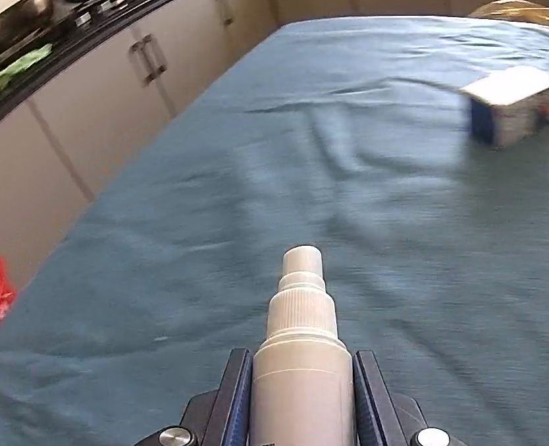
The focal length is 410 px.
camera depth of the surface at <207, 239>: 256 mm
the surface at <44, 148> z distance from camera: 840 mm
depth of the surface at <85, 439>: 171 mm
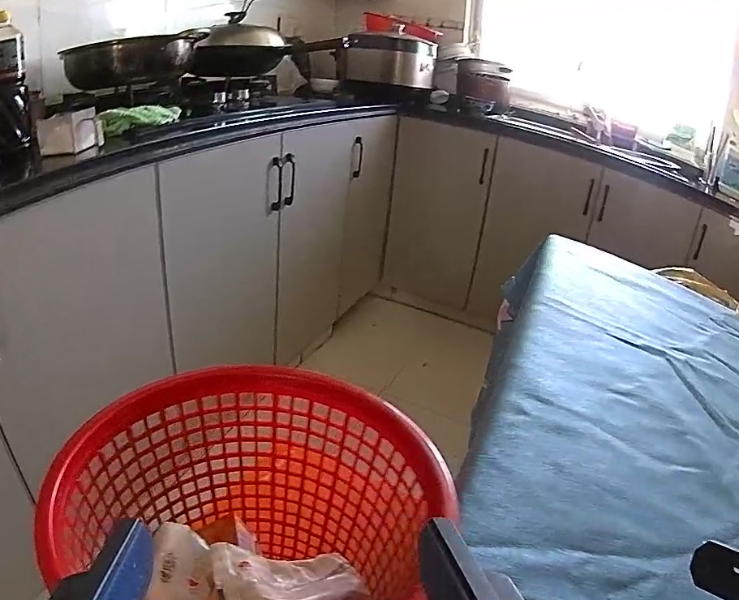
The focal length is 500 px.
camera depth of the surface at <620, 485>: 261 mm
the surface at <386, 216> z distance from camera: 1823 mm
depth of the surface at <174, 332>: 912 mm
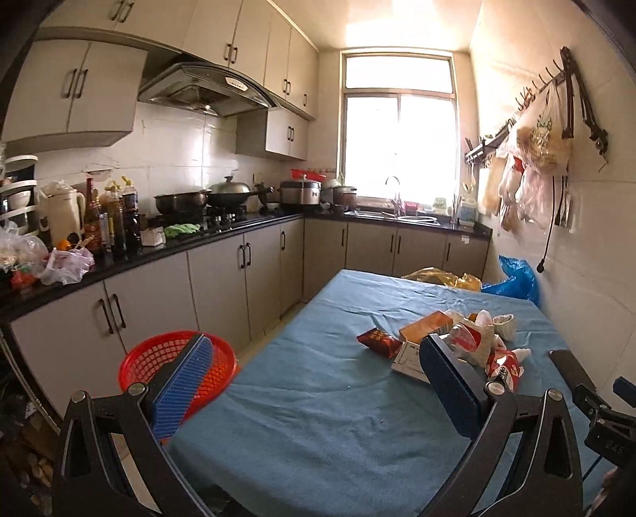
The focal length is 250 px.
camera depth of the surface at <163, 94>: 871 mm
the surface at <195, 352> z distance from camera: 92 mm
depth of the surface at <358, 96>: 2014 mm
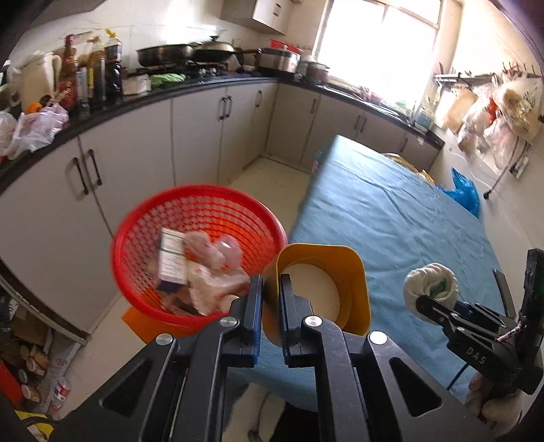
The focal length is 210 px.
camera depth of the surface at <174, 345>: 64 mm
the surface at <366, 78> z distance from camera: 1529 mm
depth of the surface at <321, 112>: 1440 mm
